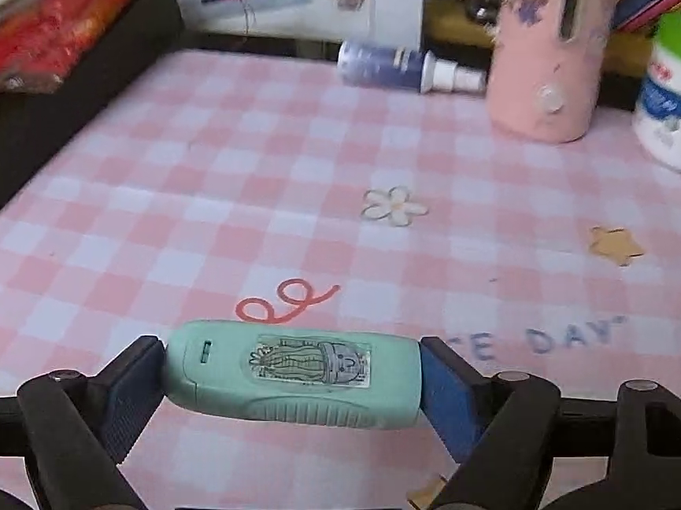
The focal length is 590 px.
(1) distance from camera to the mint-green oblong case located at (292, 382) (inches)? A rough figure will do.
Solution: approximately 5in
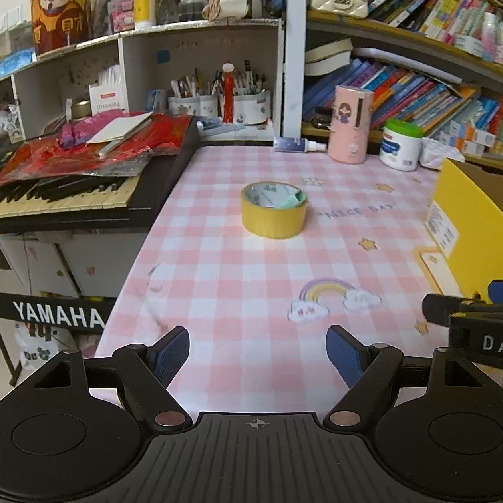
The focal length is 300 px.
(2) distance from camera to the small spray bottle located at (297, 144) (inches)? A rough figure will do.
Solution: approximately 24in
